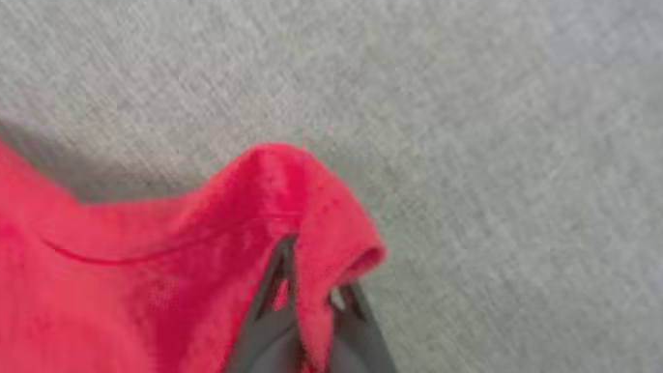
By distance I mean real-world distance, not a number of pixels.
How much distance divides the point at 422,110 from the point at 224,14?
0.055m

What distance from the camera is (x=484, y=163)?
5.09 inches

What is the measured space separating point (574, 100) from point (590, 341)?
2.66 inches

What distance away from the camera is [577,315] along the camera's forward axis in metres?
0.136

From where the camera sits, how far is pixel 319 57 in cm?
12.3

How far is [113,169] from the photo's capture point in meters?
0.119

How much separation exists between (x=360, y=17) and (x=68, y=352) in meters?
0.117

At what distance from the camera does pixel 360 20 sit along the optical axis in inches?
4.86

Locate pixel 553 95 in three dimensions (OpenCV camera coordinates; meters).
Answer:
(0.058, -0.024, 0.131)

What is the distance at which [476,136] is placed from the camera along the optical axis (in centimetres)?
12.9

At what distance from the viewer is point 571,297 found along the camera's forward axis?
13.5 centimetres

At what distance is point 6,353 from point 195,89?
8.9 centimetres

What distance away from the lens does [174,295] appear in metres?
0.115

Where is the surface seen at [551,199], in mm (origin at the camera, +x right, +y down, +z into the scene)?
(59, 4, 132)

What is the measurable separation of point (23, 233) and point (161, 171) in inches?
1.56

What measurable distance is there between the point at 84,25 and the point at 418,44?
8.3cm

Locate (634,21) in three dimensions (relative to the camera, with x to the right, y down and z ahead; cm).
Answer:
(8.0, -4.4, 13.3)

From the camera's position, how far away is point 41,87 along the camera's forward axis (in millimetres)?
116
